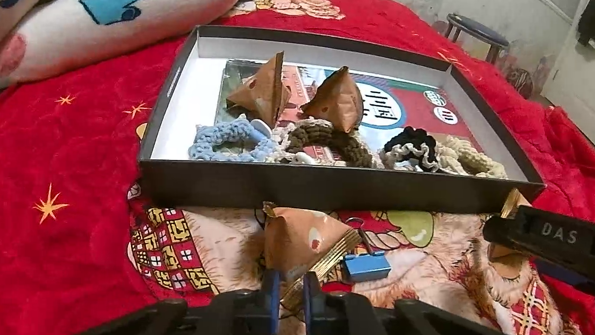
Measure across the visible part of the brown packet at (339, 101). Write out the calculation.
Real span: about 4.3 cm
Edges: (321, 85), (361, 121)
Span in pixels = sqrt((361 - 321)^2 + (121 - 85)^2) = 54 px
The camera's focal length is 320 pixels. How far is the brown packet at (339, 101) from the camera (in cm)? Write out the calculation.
Distance from the camera = focal length * real span / span in pixels = 320 * 4.3 / 54 = 25.5 cm
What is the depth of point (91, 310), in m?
0.14
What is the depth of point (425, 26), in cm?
62.4
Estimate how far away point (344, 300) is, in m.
0.10
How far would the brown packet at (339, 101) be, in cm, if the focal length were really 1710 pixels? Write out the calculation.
Distance from the camera = focal length * real span / span in pixels = 1710 * 4.3 / 54 = 136.2 cm
